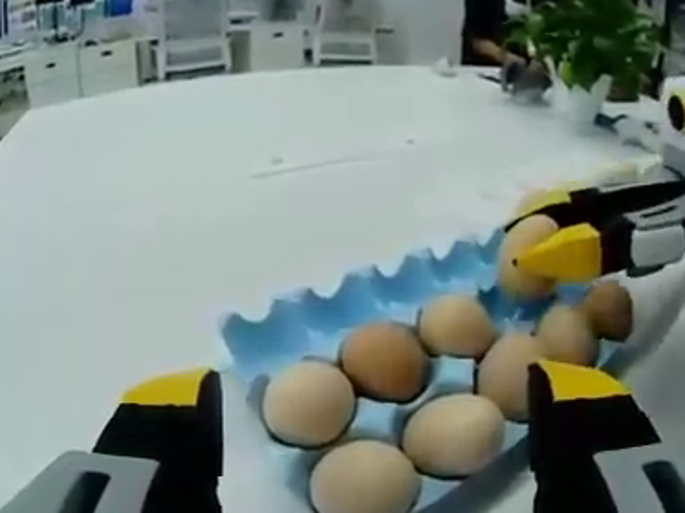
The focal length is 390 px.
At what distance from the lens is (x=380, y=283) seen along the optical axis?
256 millimetres

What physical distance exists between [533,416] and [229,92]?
2.760ft

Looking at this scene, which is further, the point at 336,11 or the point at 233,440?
the point at 336,11

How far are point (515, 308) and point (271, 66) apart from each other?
103.18 inches

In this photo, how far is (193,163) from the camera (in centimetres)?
46.1

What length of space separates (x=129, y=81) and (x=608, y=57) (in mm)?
2466

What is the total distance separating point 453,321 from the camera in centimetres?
19.5

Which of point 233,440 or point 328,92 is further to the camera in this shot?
point 328,92

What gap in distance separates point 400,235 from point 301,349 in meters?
0.168

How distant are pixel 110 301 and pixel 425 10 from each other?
10.706 ft

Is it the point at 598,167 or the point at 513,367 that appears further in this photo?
the point at 598,167

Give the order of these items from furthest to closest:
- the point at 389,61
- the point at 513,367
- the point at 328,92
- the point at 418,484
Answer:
the point at 389,61, the point at 328,92, the point at 513,367, the point at 418,484

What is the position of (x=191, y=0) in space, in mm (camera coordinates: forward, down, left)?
(1854, -1489, 959)

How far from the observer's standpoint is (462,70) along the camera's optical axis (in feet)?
3.861

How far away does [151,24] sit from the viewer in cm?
190.5

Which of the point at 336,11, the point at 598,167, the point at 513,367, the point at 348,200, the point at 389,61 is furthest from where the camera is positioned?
the point at 389,61

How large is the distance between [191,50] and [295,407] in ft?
8.235

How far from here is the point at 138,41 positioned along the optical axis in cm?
193.4

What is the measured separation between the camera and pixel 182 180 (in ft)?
1.396

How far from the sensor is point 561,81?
2.401 feet

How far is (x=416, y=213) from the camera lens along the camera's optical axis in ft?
1.262

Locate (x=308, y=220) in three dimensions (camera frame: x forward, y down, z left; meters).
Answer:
(0.368, -0.033, 0.032)

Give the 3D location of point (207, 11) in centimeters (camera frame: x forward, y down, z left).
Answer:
(197.0, -147.3, 87.8)
